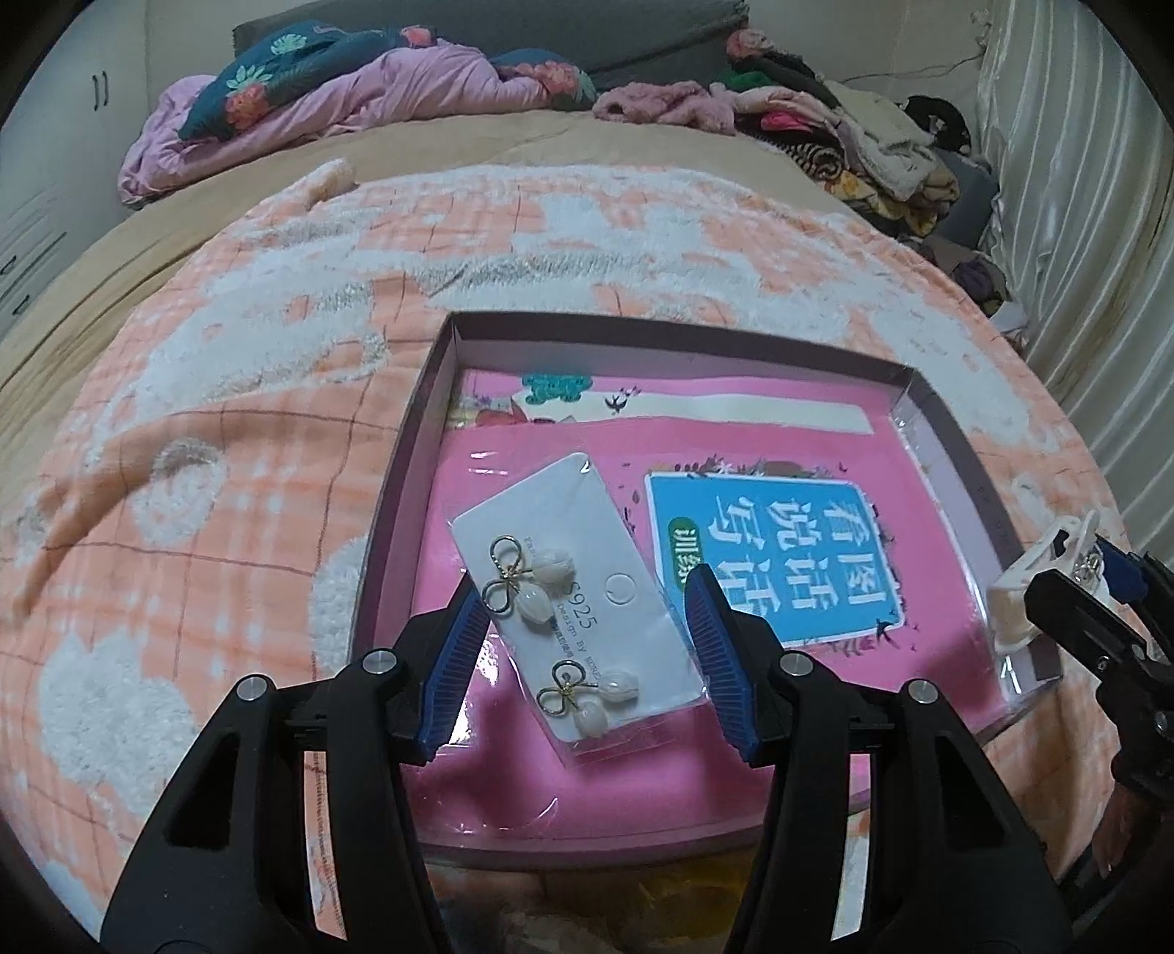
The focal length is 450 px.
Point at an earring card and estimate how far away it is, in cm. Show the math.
Location: (577, 606)
Endpoints: (502, 642), (648, 571)
Size in the image = √((648 - 502)² + (642 - 571)²) = 162 px
Real size ≈ 3.7 cm
Distance from the camera = focal length · real size / size in the image = 450 · 3.7 / 162 = 10.3 cm
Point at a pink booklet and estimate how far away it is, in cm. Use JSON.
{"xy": [778, 558], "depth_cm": 18.1}
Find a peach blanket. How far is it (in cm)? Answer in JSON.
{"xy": [221, 441], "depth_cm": 17.9}
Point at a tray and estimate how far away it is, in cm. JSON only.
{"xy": [441, 368], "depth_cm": 20.4}
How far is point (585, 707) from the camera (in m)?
0.09
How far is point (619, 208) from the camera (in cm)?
44.1
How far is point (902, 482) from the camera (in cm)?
22.6
